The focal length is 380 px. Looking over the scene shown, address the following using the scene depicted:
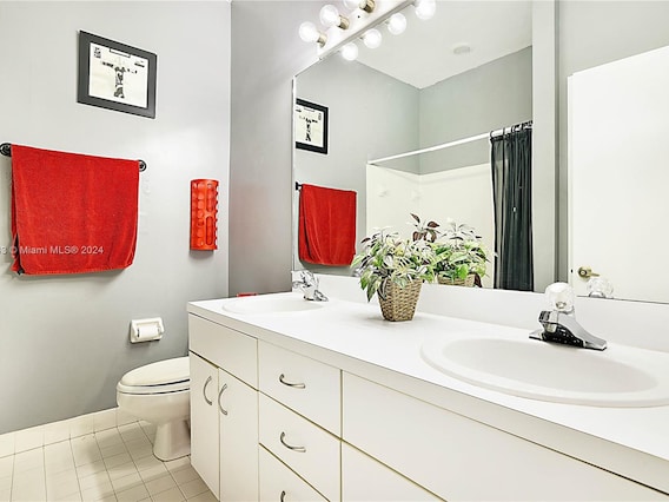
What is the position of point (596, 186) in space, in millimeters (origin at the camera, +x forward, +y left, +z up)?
(1038, -702, 172)

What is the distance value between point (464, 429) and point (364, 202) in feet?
3.79

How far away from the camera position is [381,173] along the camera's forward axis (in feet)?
5.29

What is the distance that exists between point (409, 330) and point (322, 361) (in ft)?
1.03

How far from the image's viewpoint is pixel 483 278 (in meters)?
1.29

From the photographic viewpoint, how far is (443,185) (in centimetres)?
140

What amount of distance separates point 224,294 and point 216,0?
1.94m

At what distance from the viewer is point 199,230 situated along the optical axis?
2.38 m

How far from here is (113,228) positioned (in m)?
2.08

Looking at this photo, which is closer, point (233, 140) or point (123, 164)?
point (123, 164)

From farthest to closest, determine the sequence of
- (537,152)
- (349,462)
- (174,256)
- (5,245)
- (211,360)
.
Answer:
1. (174,256)
2. (5,245)
3. (211,360)
4. (537,152)
5. (349,462)

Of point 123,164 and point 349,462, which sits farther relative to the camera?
point 123,164

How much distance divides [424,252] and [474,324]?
0.99 feet

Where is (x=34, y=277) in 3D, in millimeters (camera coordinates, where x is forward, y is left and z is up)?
(1901, 1497, -132)

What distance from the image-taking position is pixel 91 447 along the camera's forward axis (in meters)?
1.92

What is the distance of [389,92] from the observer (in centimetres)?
157

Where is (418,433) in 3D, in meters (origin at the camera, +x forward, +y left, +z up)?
(0.71, -0.16, -0.34)

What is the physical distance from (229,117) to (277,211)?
893mm

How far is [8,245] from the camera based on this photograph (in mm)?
1833

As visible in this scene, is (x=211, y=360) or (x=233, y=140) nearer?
(x=211, y=360)

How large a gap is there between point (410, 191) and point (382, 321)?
54cm

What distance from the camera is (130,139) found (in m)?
2.18

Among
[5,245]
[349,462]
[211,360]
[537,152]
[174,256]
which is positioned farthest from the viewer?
[174,256]
